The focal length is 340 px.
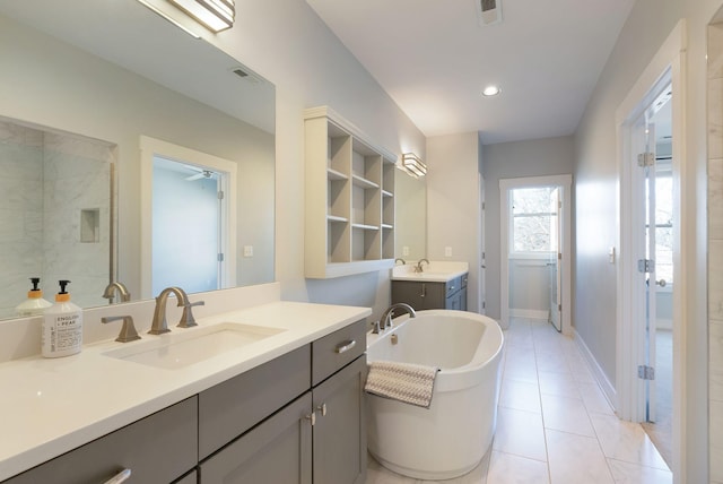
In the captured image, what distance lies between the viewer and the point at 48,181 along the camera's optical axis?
933 millimetres

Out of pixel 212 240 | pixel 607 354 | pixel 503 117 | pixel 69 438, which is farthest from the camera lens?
pixel 503 117

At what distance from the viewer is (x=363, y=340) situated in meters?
1.53

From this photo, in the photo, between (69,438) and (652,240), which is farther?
(652,240)

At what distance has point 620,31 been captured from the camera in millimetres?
2297

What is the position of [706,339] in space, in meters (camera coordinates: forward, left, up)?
(1.27, -1.27, -0.36)

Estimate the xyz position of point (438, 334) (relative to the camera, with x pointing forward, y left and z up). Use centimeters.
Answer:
(285, -64, -76)

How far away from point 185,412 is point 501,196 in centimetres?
486

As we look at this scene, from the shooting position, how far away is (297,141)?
194 centimetres

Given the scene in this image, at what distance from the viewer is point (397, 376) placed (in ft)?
5.24

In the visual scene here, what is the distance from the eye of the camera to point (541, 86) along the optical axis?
309 centimetres

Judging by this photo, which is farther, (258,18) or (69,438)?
(258,18)

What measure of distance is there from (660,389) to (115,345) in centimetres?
364

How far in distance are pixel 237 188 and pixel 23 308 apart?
2.76 ft

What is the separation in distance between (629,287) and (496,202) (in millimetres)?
2808

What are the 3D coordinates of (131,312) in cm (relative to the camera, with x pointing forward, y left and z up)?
(113, 76, -23)

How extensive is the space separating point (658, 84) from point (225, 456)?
7.86ft

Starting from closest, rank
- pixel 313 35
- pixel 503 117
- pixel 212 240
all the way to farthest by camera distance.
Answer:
pixel 212 240 → pixel 313 35 → pixel 503 117

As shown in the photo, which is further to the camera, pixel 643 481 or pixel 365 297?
pixel 365 297

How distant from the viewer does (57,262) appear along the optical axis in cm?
97

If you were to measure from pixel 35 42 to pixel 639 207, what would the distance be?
9.77ft

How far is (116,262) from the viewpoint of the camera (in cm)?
110

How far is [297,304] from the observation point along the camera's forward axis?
1681 millimetres
